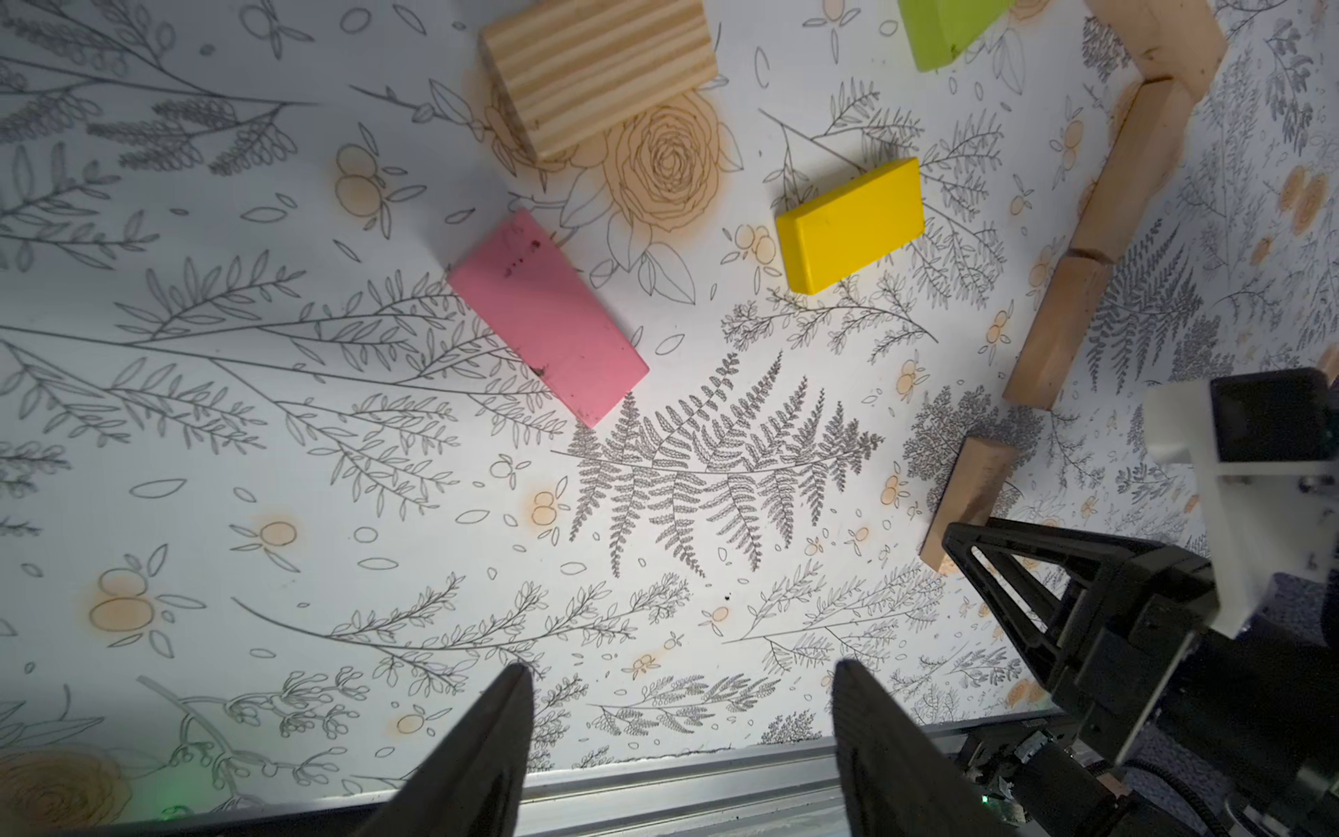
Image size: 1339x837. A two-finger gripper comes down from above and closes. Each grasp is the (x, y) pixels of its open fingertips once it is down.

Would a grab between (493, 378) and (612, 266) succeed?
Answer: Yes

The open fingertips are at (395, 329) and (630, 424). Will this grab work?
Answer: No

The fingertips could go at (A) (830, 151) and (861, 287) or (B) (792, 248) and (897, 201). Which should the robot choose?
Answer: A

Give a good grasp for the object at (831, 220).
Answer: [[835, 152], [854, 291]]

